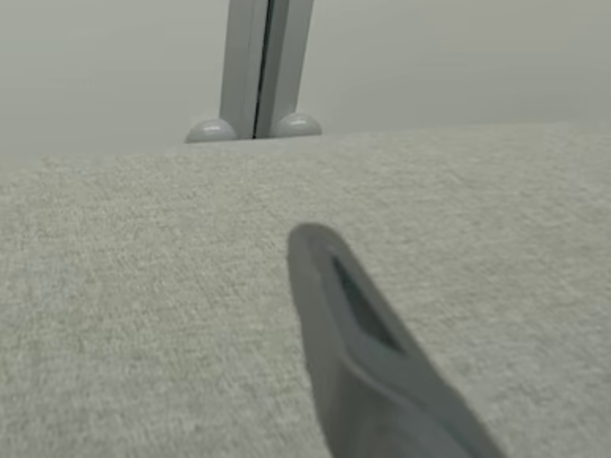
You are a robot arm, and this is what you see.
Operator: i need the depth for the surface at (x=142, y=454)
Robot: around 13.8 centimetres
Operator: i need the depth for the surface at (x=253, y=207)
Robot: around 22.9 centimetres
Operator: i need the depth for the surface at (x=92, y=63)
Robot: around 52.8 centimetres
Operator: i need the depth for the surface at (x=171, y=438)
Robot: around 14.2 centimetres
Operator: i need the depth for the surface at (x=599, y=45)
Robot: around 69.2 centimetres
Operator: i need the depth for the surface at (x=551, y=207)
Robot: around 24.7 centimetres
